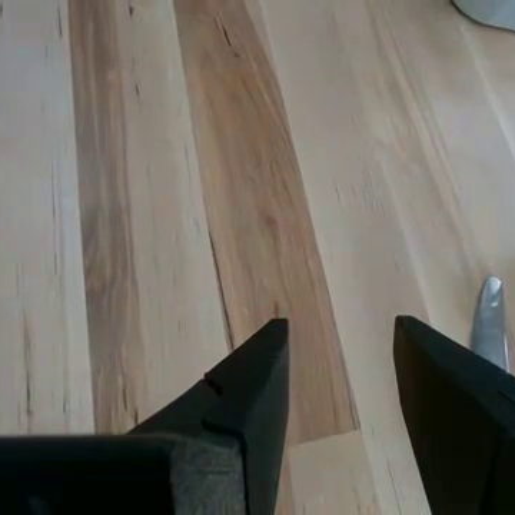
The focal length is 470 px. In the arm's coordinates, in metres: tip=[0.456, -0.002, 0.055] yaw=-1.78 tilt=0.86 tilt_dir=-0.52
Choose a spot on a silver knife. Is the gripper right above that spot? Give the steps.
Silver knife: at (488, 325)
Spot straight below the gripper: (268, 387)
Gap right in the picture ≈ 0.102 m
Gap up in the picture ≈ 0.034 m
Picture right, in the arm's axes = (cos(yaw), sin(yaw)) = (cos(-1.78), sin(-1.78)) = (-0.208, -0.978)
Picture up, in the arm's axes = (-sin(yaw), cos(yaw)) = (0.978, -0.208)
Move = gap right * picture right + gap up * picture up = 0.102 * (-0.208, -0.978) + 0.034 * (0.978, -0.208) = (0.012, -0.107) m
Target = tip + move = (0.456, -0.002) + (0.012, -0.107) = (0.468, -0.109) m
Distance to move = sqrt(0.012^2 + (-0.107)^2) = 0.108 m
Lined up (within 0.02 m)? 0.108 >= 0.02, so no
